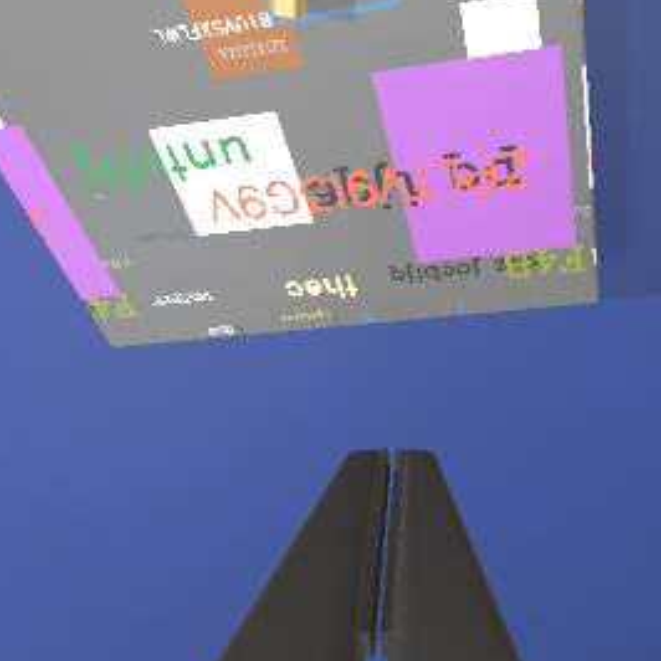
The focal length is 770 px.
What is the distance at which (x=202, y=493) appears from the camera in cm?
37.3

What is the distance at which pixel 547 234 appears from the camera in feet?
0.73

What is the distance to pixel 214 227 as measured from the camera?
243mm

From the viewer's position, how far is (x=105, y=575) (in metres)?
0.44

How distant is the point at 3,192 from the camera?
27.3 cm

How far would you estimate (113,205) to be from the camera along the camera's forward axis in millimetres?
245

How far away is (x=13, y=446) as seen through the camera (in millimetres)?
370

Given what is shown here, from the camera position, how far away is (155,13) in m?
0.20

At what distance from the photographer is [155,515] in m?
0.39
